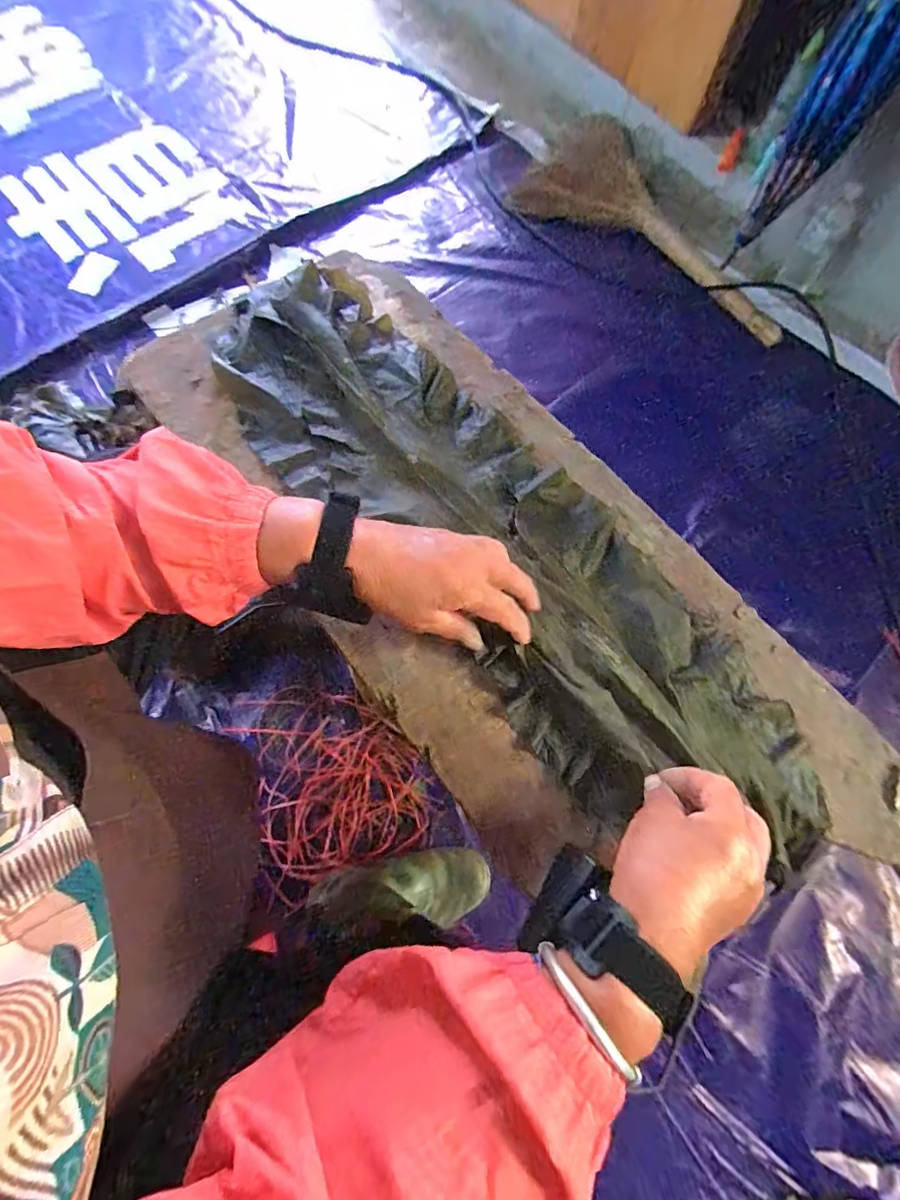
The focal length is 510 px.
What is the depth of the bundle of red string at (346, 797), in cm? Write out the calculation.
Edges: (283, 689), (362, 863)
True size ≈ 27.7 cm
Size in the image = √((362 − 283)² + (863 − 689)²) = 191 px
Depth = focal length × true size ÷ size in the image = 510 × 27.7 ÷ 191 = 74.0 cm
